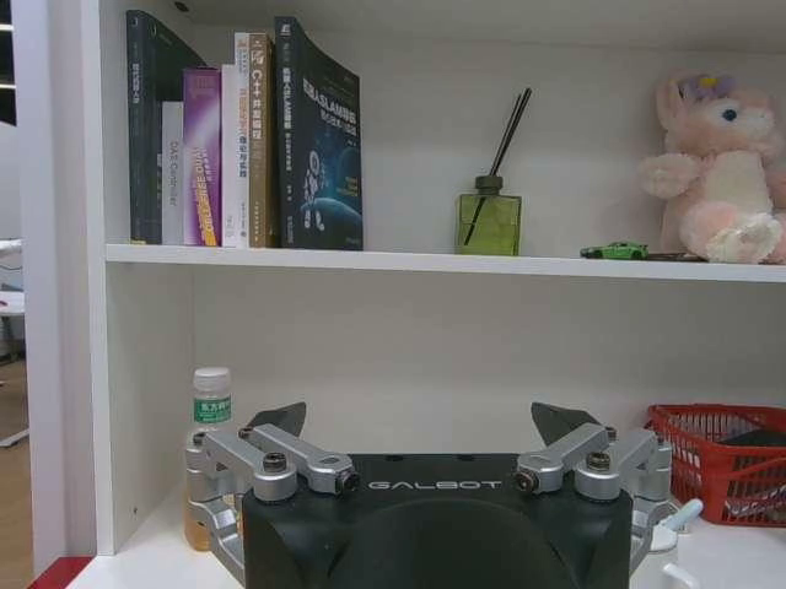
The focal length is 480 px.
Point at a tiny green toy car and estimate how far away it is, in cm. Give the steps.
Position in the image: (618, 250)
Edges: (581, 250), (647, 250)
Size in pixels = 647 - 581 = 66 px
Actual size ≈ 7.9 cm
Depth = focal length × actual size / size in pixels = 480 × 7.9 / 66 = 57.5 cm
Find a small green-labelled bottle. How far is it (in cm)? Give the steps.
Position in the image: (489, 215)
Edges: (458, 214), (519, 216)
Size in pixels = √((519 - 458)² + (216 - 214)²) = 61 px
Actual size ≈ 9.0 cm
Depth = focal length × actual size / size in pixels = 480 × 9.0 / 61 = 70.8 cm
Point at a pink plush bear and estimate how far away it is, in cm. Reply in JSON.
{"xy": [716, 184], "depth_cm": 63.9}
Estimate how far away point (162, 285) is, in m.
0.636
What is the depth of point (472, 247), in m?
0.718
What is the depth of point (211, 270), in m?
0.740
